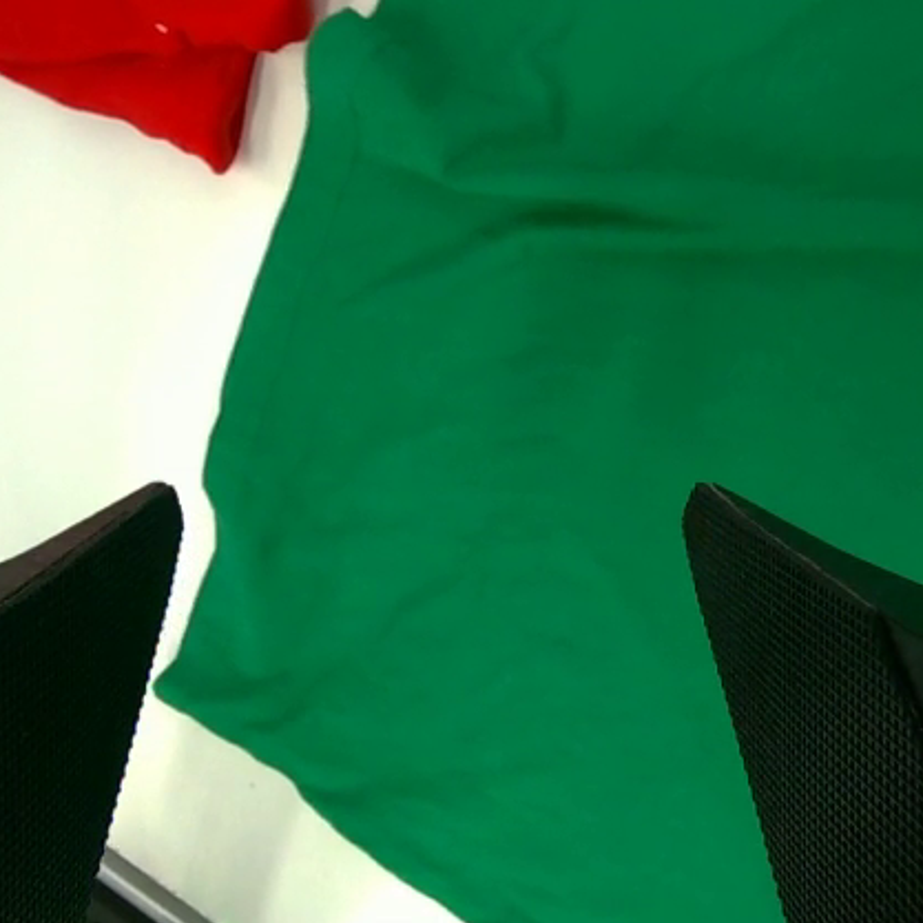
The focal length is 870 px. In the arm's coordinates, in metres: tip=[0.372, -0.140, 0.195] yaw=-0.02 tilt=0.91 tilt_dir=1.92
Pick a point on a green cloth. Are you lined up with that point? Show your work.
Green cloth: at (740, 180)
Where the gripper would land if lowered vertically: (642, 435)
Error right in the picture ≈ 0.033 m
Error up in the picture ≈ 0.088 m
Picture right, in the arm's axes = (cos(yaw), sin(yaw)) = (cos(-0.02), sin(-0.02)) = (1.000, -0.020)
Picture up, in the arm's axes = (-sin(yaw), cos(yaw)) = (0.020, 1.000)
Move = error right · picture right + error up · picture up = 0.033 · (1.000, -0.020) + 0.088 · (0.020, 1.000) = (0.035, 0.087) m
New position = tip + move = (0.372, -0.140) + (0.035, 0.087) = (0.407, -0.053) m
Distance to move = √(0.035² + 0.087²) = 0.094 m
Lined up (within 0.02 m)? 0.094 ≥ 0.02, so no
